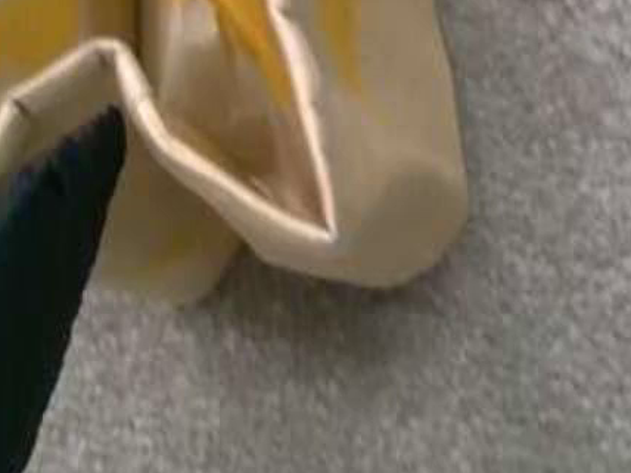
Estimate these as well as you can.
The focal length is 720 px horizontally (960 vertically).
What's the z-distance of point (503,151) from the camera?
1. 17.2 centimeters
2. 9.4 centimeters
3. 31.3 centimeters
1

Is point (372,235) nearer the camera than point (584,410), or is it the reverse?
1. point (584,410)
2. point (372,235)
2

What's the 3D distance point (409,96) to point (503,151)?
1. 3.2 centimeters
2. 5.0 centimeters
1

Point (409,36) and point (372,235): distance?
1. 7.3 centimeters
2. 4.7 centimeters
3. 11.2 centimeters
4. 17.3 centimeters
2

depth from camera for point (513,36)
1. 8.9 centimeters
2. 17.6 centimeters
2

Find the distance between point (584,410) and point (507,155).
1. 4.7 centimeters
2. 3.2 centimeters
1

